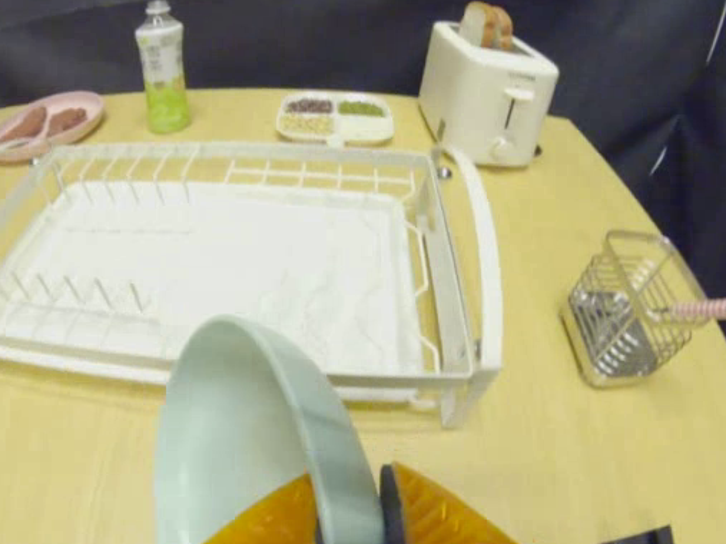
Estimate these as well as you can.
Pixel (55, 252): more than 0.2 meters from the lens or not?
yes

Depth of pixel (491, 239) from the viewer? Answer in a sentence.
The image puts pixel (491, 239) at a depth of 0.271 meters.

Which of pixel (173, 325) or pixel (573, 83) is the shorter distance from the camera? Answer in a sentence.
Of pixel (573, 83) and pixel (173, 325), the one nearer the lens is pixel (173, 325).

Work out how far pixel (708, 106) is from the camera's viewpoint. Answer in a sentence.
The depth at pixel (708, 106) is 0.738 meters.

